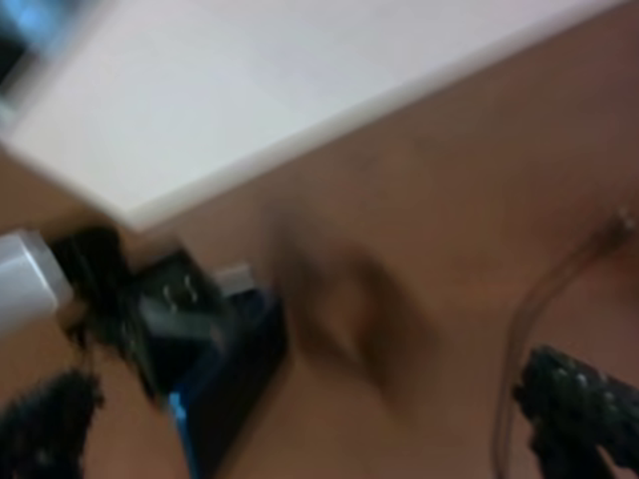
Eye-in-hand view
Q: What's the camera's distance to point 204,121? No need to be exact. Don't use digits.
A: seventy-three centimetres
Q: what's the real distance point 424,212 to point 414,419
No need to be exact. Don't use digits.
A: twenty-two centimetres
Q: What's the camera's distance to point 424,212? No need to be exact. Don't use digits.
A: fifty centimetres
Q: Determine whether point 458,422 or point 229,425 is closer to the camera.
A: point 229,425
Q: Tell me by how much point 424,298 is farther from the camera than point 414,419. No need to be exact. Don't use digits.
A: six centimetres
